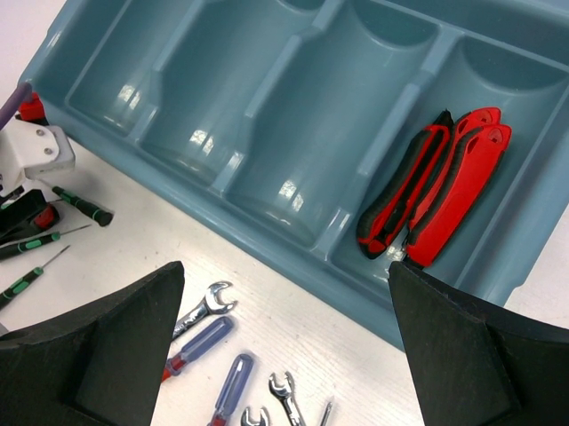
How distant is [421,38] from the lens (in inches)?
13.87

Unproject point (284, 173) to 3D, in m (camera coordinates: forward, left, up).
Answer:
(0.373, 0.004, 0.045)

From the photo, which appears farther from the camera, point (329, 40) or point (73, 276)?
point (73, 276)

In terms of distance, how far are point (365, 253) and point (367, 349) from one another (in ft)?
0.316

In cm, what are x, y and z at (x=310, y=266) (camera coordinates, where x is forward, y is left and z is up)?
(27.8, -1.7, -4.1)

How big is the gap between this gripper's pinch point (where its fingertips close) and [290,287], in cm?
22.6

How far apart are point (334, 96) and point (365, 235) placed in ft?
0.522

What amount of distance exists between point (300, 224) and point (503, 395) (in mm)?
294

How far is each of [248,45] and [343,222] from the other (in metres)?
0.250

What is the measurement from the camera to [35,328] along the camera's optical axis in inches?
3.18

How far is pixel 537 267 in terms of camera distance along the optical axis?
0.321m

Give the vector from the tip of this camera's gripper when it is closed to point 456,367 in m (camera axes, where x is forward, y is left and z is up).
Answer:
(-0.058, -0.046, -0.017)

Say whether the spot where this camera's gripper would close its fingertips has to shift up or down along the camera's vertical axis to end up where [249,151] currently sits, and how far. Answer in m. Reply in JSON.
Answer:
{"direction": "up", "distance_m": 0.087}

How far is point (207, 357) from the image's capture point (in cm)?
37.3

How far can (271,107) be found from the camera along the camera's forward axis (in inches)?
13.40

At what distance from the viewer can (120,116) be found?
430mm

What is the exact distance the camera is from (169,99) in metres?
0.384

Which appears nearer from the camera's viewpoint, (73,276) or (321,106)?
(321,106)

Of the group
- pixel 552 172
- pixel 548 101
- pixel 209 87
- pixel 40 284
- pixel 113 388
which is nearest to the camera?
pixel 113 388

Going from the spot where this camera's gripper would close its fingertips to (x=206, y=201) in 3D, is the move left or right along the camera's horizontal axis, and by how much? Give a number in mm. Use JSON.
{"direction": "left", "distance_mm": 70}

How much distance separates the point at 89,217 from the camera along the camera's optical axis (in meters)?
0.436

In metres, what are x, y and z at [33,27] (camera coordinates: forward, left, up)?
(0.517, 0.381, 0.281)

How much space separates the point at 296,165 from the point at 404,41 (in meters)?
0.174

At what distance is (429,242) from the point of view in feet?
1.026

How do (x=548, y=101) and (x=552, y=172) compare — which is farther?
(x=548, y=101)

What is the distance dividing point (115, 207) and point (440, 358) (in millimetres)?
424

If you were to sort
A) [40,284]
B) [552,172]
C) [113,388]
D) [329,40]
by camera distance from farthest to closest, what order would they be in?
[40,284] > [329,40] > [552,172] > [113,388]
